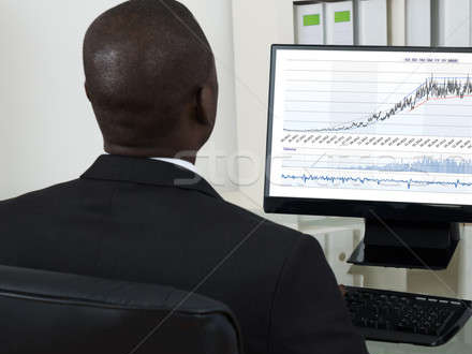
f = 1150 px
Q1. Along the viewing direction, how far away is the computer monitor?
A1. roughly 2.42 metres

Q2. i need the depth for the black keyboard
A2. roughly 2.16 metres

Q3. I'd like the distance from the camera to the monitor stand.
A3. roughly 2.50 metres

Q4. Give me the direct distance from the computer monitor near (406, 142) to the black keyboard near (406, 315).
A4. roughly 0.42 metres

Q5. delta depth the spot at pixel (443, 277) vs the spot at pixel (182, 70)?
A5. roughly 0.58 metres

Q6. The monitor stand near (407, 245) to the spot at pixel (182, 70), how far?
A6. roughly 0.86 metres

